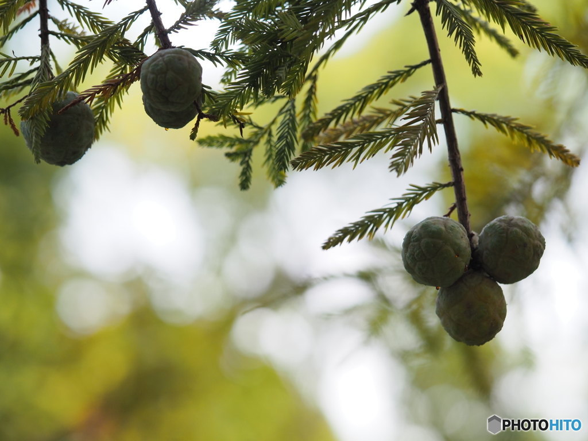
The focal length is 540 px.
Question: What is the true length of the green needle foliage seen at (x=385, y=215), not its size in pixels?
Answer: 60 mm

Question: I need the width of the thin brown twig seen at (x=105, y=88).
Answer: 6 mm

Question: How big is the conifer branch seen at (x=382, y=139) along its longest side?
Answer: 53 mm

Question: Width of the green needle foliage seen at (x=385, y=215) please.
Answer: 9 mm

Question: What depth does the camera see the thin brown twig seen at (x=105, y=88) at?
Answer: 198 mm

